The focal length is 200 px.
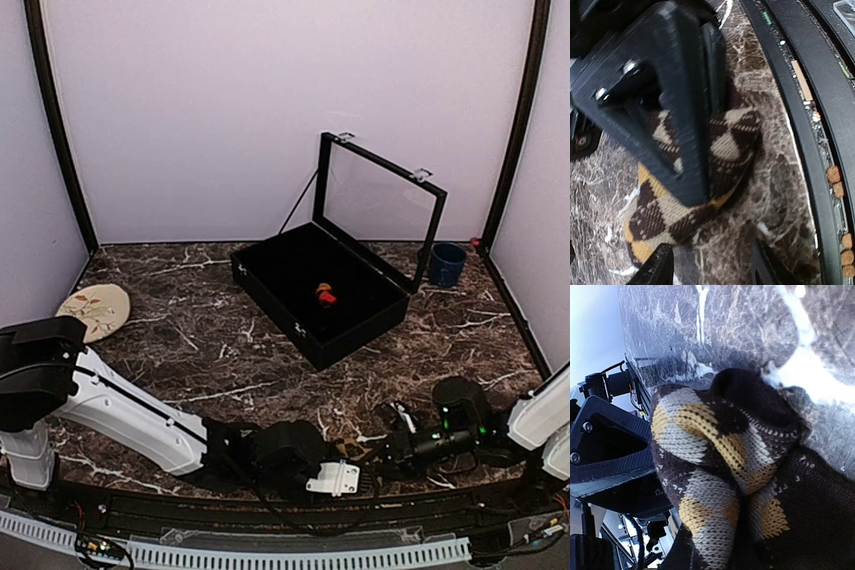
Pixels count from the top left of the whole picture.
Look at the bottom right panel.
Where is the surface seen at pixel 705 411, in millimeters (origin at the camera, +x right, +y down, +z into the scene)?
(-2, -5, 64)

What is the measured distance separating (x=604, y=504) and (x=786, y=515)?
4.89 inches

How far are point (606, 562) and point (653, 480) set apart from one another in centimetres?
7.5

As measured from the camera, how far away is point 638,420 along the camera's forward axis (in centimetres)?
11.0

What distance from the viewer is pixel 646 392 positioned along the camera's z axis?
34.2 cm

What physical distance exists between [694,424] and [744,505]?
37mm

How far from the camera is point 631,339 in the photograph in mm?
383

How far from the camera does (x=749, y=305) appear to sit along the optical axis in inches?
2.40

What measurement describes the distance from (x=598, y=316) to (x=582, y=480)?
692mm

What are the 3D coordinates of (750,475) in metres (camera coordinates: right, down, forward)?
(0.013, 0.016, 0.066)

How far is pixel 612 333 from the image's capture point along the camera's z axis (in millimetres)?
606

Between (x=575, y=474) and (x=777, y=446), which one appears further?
(x=575, y=474)

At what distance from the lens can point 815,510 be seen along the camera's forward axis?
0.056m

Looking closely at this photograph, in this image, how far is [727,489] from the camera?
0.209ft

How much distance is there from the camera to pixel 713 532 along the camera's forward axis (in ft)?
0.180

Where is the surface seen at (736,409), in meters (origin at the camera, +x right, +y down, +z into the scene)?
(0.008, -0.006, 0.067)

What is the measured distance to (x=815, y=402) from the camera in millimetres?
51

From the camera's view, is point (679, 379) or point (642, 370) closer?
point (679, 379)

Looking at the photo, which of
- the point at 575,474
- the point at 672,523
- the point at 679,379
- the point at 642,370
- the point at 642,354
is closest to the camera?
the point at 575,474

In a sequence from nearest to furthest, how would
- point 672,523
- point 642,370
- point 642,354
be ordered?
point 642,354 → point 642,370 → point 672,523

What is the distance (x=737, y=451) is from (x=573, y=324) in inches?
29.72

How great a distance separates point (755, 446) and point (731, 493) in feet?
0.057

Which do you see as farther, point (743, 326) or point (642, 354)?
point (642, 354)
